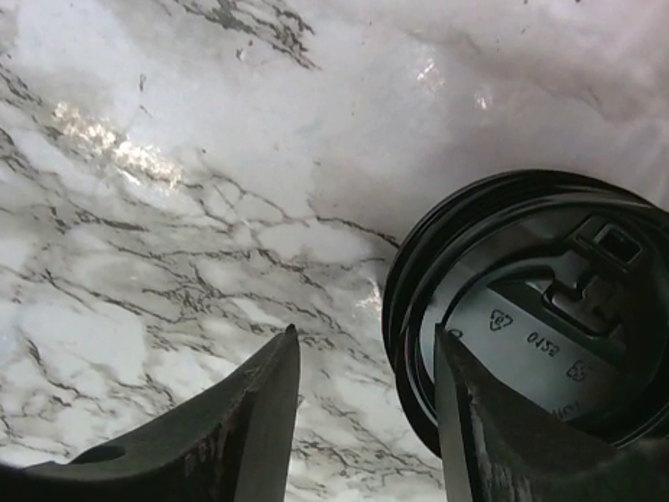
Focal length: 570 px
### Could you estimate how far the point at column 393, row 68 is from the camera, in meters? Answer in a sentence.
The point at column 393, row 68 sits 0.166 m from the camera.

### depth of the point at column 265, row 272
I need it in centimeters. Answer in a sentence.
The point at column 265, row 272 is at a depth of 19.1 cm.

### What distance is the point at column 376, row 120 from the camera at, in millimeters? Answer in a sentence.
The camera is separated from the point at column 376, row 120 by 172 mm.

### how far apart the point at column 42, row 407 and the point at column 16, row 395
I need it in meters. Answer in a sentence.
In the real scene, the point at column 42, row 407 and the point at column 16, row 395 are separated by 0.009 m, point to point.

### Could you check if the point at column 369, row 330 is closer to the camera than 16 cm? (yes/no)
no

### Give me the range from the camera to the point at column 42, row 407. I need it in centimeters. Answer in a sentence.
The distance from the camera to the point at column 42, row 407 is 21.2 cm.

